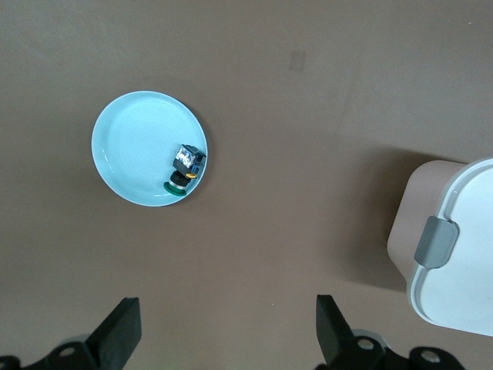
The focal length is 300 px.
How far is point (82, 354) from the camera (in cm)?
10.1
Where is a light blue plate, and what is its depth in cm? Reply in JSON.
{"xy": [131, 146], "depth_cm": 49.0}
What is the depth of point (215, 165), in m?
0.500
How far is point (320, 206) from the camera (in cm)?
51.8
